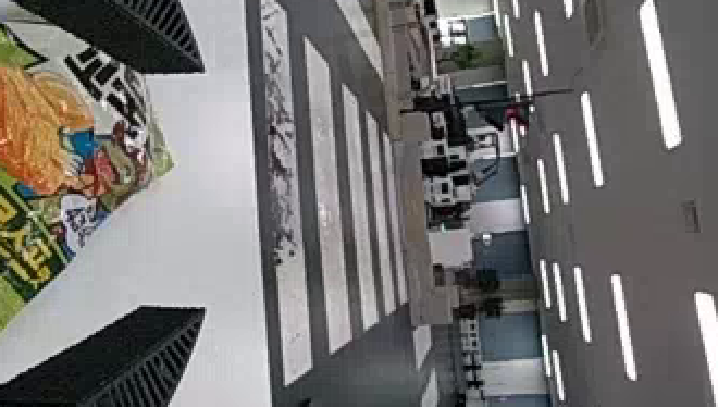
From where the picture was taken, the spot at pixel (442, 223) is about 32 feet away.
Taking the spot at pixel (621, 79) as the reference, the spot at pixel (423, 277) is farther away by 8 feet.
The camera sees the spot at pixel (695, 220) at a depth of 12 feet.
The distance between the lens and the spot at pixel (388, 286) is 17 feet.
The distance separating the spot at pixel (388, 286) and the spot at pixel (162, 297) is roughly 16 feet.
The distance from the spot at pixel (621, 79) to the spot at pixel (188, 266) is 18 feet.
